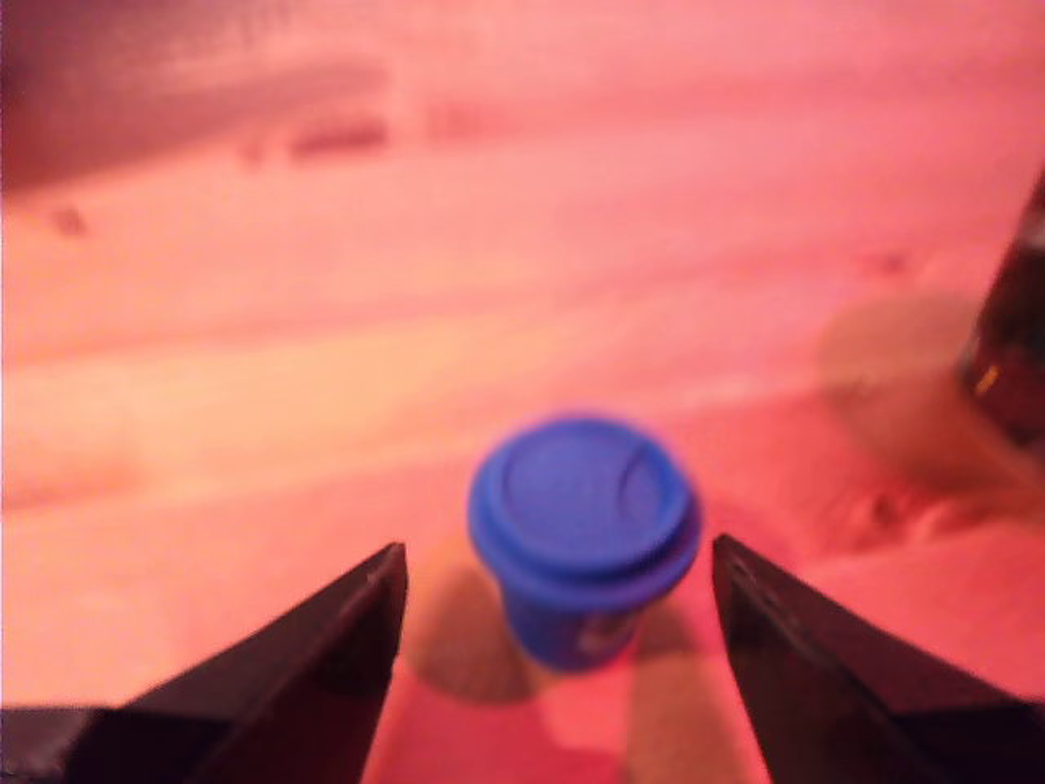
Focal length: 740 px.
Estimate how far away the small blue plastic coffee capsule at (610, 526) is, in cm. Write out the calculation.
Physical span ≈ 3.2 cm
Endpoints: (496, 578), (694, 489)
Span in the image = √((694 - 496)² + (578 - 489)²) = 217 px
Depth = focal length · physical span / span in the image = 740 · 3.2 / 217 = 10.9 cm
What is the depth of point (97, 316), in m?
0.199
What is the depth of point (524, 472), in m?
0.112
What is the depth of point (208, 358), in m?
0.189
